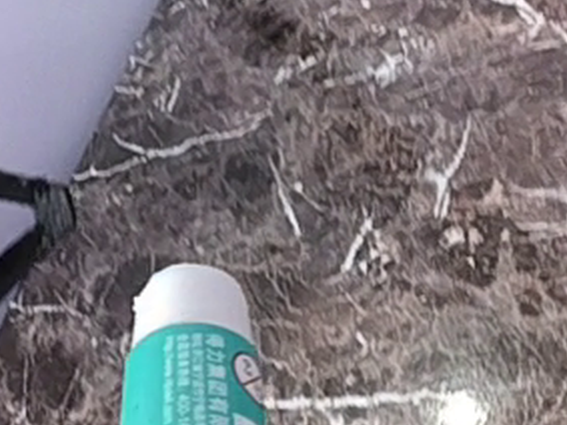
Operator: Which of the point at (565, 155) and the point at (79, 157) is the camera farther from? Format: JSON
Robot: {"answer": "point at (79, 157)"}
Operator: Tell me how far into the scene the point at (113, 287) sits, measured from the camera. (Unit: millimetres) Format: JSON
Robot: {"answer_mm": 603}
Operator: what depth is the point at (363, 275) at
(Unit: millimetres) Format: JSON
Robot: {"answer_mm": 439}
Operator: The point at (469, 365) and the point at (451, 167): which one is nearer to the camera? Format: JSON
Robot: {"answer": "point at (469, 365)"}
Operator: What's the camera's distance to the point at (539, 219) (millimetres)? Format: JSON
Robot: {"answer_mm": 376}
